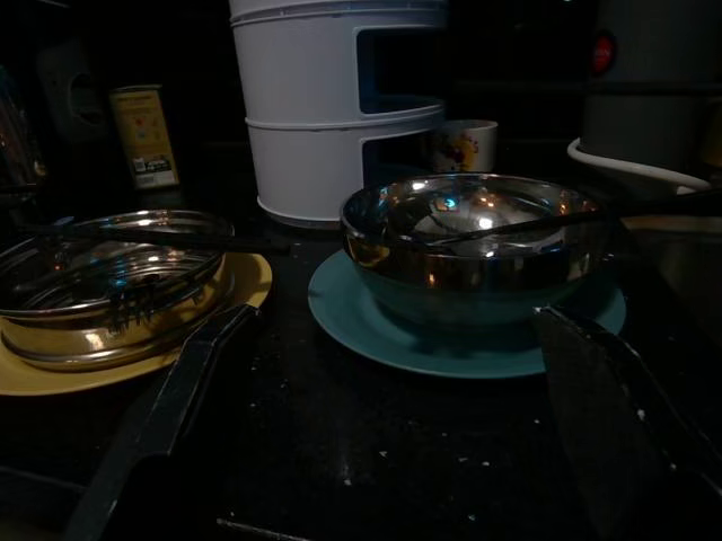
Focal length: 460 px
(1) If I poke the blue plate at column 494, row 352 on its left side, will it slide toward the centre of the photo?
Solution: No.
(2) Of the two sideways gaps around the blue plate at column 494, row 352, is the gap to the left border the larger one?
Solution: Yes.
